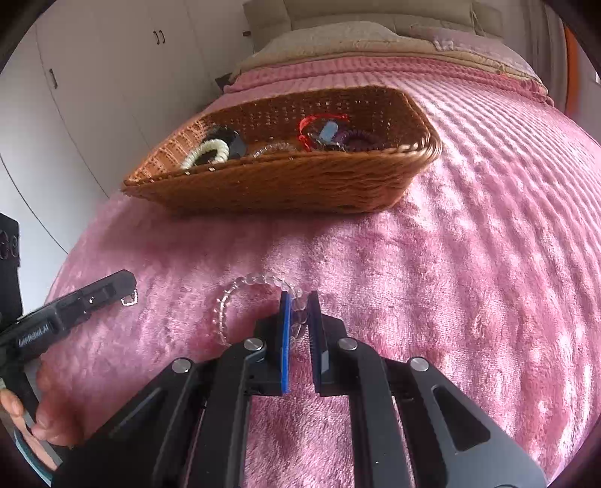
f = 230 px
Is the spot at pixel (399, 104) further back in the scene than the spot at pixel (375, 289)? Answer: yes
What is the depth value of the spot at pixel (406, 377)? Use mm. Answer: 65
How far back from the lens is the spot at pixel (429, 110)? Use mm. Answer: 294
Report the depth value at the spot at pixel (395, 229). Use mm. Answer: 152
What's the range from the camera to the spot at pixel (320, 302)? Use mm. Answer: 130
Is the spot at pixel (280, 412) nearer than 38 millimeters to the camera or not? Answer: no
